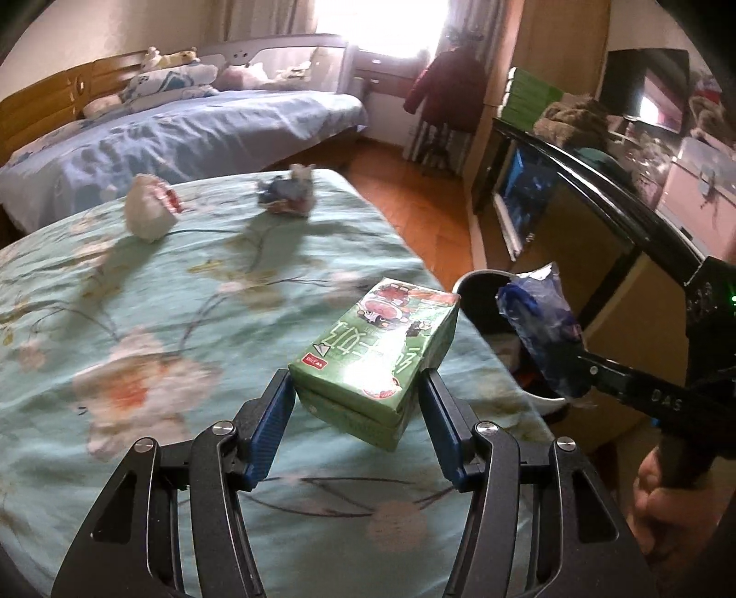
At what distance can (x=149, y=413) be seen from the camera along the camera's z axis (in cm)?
12.5

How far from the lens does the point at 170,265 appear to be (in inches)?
8.40

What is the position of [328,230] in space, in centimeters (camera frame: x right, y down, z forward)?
(-2.7, -7.3, 28.2)

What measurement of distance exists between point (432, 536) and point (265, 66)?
8.491 ft

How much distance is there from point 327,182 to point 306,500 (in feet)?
1.17

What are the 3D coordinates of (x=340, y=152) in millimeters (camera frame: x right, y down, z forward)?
(-85, -880, 1498)

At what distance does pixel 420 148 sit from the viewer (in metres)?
2.15

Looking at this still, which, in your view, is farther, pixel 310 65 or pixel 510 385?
pixel 310 65

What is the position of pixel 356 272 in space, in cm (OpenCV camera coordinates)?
(0.2, -2.5, 23.7)

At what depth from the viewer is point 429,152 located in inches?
84.52

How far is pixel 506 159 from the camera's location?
101.4 centimetres

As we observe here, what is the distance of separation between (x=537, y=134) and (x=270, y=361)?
4.228 feet

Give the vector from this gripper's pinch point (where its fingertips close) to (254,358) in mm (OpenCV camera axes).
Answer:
(-62, 0, 38)

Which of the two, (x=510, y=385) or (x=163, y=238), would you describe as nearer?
(x=510, y=385)

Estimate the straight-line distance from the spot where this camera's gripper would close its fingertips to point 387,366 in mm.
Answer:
30

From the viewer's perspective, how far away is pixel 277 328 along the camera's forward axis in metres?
0.19

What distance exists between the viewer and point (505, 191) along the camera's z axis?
998mm

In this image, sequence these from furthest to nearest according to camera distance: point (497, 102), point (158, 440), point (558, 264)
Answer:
point (497, 102), point (558, 264), point (158, 440)

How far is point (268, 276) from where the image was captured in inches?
8.72

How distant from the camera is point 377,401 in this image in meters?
0.09

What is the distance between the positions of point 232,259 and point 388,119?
8.569 ft

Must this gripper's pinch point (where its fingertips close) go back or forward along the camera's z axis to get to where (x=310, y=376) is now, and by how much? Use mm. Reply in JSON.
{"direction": "back", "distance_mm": 26}

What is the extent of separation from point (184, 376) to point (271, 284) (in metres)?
0.10

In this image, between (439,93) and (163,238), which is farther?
(439,93)

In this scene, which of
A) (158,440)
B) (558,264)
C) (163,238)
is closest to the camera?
(158,440)

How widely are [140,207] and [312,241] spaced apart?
0.18 meters

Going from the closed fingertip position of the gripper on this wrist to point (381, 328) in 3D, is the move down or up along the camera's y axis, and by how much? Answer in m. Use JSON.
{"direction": "up", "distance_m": 0.023}
